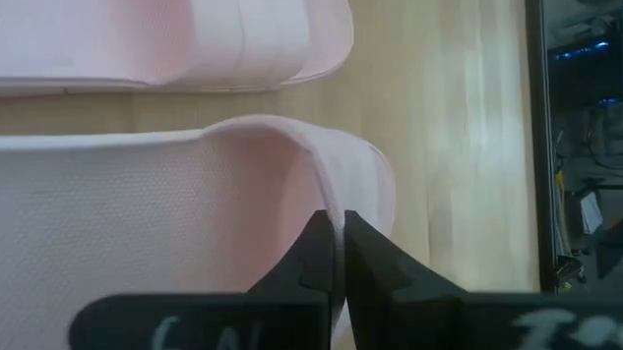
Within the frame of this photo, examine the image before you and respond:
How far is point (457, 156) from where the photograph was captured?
1.337ft

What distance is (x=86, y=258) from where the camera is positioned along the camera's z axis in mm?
153

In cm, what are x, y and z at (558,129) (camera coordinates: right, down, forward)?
(218.9, -40.5, 281.6)

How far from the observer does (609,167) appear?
2.718 m

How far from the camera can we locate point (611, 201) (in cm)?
315.2

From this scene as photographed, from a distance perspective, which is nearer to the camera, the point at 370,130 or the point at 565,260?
the point at 370,130

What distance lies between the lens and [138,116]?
205 millimetres

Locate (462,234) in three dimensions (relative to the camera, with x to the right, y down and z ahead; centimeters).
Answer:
(19.3, 7.6, 41.0)

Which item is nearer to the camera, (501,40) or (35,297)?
(35,297)

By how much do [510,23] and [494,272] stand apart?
1.254ft

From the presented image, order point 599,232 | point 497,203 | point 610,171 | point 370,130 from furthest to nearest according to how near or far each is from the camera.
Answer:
point 599,232 → point 610,171 → point 497,203 → point 370,130

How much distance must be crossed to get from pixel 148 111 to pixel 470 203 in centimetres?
39.1

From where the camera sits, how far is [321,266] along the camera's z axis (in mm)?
65

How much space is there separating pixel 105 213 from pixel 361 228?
0.443 feet

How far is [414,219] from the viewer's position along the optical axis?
14.12 inches

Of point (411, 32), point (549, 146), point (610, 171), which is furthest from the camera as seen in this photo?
point (610, 171)

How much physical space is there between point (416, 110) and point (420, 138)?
0.032 m

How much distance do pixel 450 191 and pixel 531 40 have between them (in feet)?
1.093

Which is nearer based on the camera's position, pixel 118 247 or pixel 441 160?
pixel 118 247

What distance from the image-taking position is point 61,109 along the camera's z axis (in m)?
0.181

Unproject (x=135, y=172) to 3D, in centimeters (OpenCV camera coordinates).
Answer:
(-9.0, -0.1, 16.3)

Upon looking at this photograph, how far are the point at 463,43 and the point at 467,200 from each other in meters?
0.206

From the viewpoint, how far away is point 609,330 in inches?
1.44
